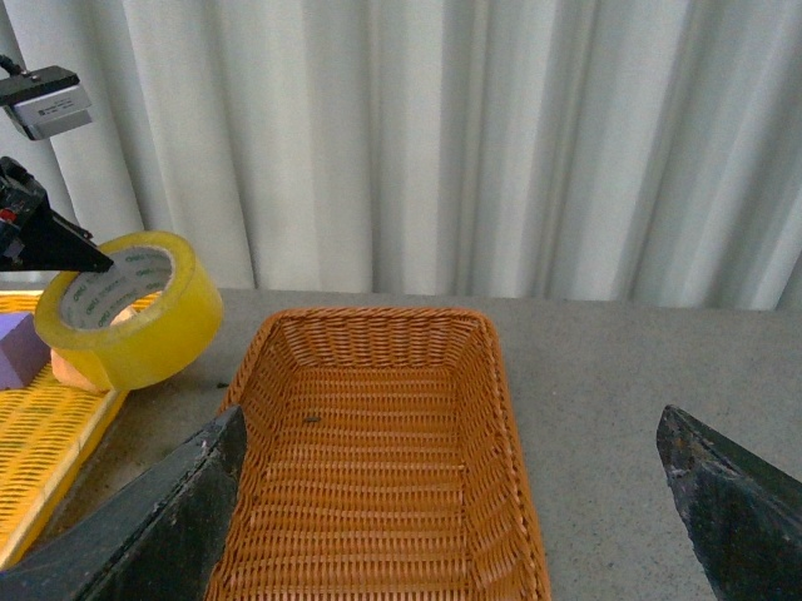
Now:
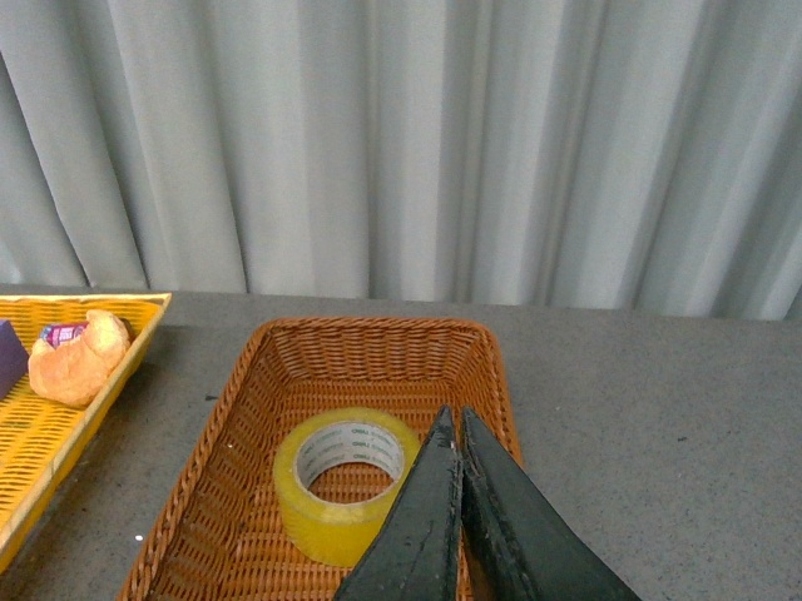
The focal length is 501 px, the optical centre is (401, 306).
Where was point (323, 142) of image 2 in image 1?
[328, 141]
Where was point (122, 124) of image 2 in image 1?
[136, 127]
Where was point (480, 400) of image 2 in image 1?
[479, 382]
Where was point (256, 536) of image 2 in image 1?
[268, 508]
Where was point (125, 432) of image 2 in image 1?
[143, 417]
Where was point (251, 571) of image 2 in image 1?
[264, 539]
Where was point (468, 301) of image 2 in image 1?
[468, 294]
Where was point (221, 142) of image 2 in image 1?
[230, 142]
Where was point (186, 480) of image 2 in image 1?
hidden
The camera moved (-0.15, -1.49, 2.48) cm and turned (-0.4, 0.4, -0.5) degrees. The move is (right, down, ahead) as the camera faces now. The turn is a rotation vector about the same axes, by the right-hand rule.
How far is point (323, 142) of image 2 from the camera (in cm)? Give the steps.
Same point in image 1: (328, 141)
Lens distortion: small
With the camera's turn undone = (328, 141) rotated by (0.4, -0.4, 0.5) degrees = (326, 136)
Shift in y = 136 - 142 = -6 px, too small to triangulate
Depth by eye ~ 57.0 cm
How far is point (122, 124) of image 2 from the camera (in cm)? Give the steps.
Same point in image 1: (136, 127)
Lens distortion: small
With the camera's turn undone = (136, 127) rotated by (0.4, -0.4, 0.5) degrees = (132, 120)
Shift in x = 132 - 122 = 10 px
Pixels from centre = 132 - 401 = -269 px
Depth = (focal length * move right - pixels from centre * move ahead) / shift = (501 * (-0.15) - (-269) * 2.48) / 10 = (-75.15 - (-667.12)) / 10 = 591.97 / 10 = 59.2 cm
